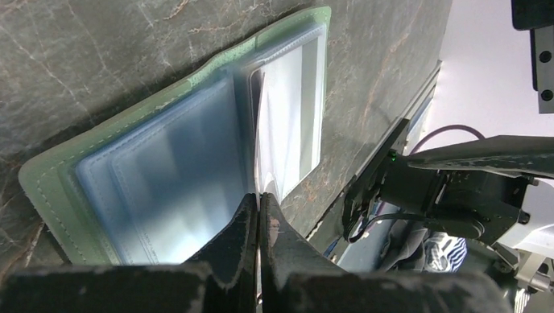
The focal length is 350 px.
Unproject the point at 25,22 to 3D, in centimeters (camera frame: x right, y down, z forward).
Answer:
(-5.8, -3.1, 7.7)

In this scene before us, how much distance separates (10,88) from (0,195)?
0.027m

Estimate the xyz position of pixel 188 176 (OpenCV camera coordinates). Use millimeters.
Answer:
(-33, 7, 128)

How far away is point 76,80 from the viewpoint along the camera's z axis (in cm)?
9.2

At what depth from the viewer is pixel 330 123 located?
0.263 metres

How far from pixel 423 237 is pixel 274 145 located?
710 mm

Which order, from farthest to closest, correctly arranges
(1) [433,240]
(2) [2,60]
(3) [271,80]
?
(1) [433,240] → (3) [271,80] → (2) [2,60]

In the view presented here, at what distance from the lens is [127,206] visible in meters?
0.109

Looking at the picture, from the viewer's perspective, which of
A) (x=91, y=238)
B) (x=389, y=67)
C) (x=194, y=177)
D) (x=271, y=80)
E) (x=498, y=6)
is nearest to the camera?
(x=91, y=238)

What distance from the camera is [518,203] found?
352 millimetres

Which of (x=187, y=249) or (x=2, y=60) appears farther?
(x=187, y=249)

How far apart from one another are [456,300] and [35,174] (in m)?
0.096

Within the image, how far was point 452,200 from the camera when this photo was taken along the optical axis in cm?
36.9

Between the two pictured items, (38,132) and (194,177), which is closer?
(38,132)

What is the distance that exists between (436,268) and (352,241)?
18.13 inches

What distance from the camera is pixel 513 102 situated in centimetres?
60.3

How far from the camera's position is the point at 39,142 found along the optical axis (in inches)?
3.50

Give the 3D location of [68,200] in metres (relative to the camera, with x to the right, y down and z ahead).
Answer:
(-0.058, 0.012, 0.094)

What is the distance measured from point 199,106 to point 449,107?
2.157 feet

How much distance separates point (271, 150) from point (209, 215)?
45 mm

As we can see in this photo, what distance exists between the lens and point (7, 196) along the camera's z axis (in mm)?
86

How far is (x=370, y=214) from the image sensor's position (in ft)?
1.474

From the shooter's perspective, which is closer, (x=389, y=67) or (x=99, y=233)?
(x=99, y=233)
